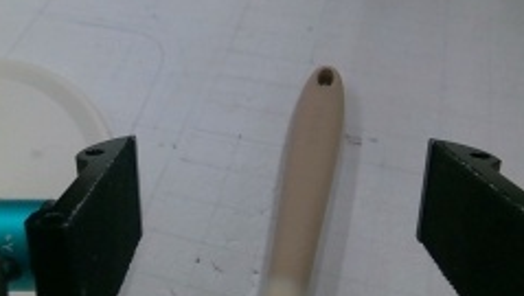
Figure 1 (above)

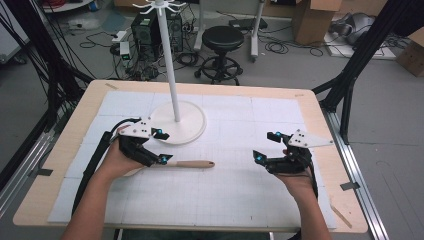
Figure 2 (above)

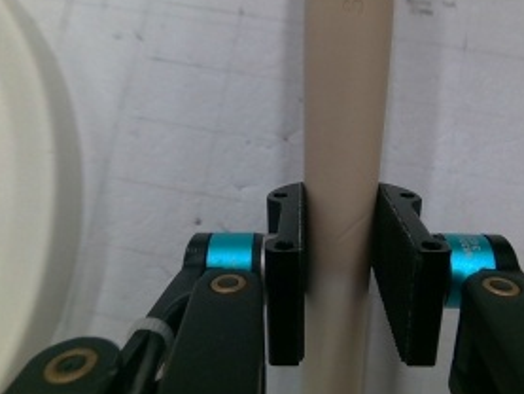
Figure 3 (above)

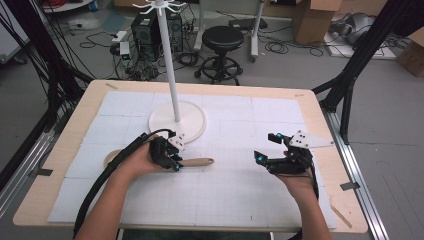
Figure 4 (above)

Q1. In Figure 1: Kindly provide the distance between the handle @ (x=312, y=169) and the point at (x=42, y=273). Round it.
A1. Roughly 15 cm.

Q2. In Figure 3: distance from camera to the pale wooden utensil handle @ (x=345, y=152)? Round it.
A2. Close to 9 cm.

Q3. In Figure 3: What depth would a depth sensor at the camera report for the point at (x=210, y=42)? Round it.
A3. 13 cm or so.

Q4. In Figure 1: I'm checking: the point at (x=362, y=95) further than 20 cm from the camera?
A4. Yep.

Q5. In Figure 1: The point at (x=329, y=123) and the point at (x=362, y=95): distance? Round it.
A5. approx 4 cm

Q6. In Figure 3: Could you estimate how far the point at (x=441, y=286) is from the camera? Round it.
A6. It's 7 cm away.

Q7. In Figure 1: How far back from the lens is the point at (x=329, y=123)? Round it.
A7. It's roughly 23 cm from the lens.

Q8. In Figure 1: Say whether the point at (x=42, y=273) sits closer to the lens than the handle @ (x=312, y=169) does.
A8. Yep.

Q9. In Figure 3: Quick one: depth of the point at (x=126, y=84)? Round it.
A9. 13 cm from the camera.

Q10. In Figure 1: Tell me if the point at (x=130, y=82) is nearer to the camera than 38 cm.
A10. Yep.

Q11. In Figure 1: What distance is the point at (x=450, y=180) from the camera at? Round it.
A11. Depth: 10 cm.

